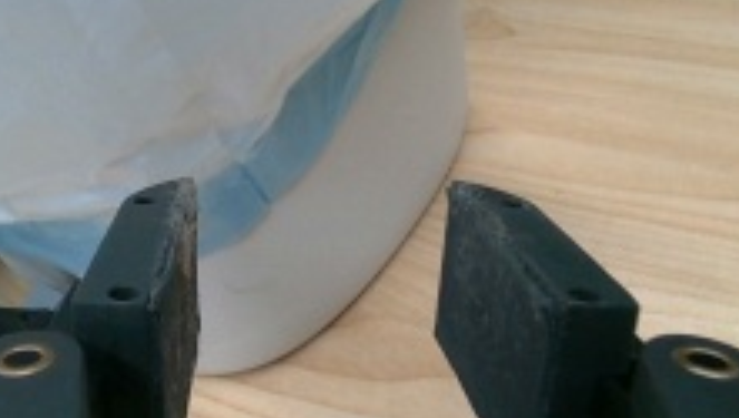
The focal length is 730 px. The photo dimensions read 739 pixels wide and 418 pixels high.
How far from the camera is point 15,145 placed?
138mm

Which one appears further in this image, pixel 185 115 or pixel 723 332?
pixel 723 332

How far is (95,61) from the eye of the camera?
12.7 cm

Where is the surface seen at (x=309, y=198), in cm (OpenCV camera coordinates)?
(-1.7, -0.3, 20.1)

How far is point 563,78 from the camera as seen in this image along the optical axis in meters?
0.308

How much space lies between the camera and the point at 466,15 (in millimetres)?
354

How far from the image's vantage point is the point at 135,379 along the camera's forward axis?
0.240ft

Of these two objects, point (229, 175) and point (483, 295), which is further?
point (229, 175)

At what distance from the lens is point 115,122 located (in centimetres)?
13.8

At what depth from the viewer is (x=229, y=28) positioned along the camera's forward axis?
13.9 centimetres

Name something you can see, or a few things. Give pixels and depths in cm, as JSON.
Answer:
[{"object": "white bag", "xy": [38, 1], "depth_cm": 11.6}]

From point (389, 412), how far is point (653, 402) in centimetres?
15.6

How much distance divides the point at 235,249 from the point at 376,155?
2.20 inches

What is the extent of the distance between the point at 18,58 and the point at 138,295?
7.2cm

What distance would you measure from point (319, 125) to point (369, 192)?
4.3 centimetres

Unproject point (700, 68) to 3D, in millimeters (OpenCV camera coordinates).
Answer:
(123, -53, 296)

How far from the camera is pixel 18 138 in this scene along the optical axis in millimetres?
137

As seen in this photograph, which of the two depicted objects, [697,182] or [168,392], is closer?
[168,392]
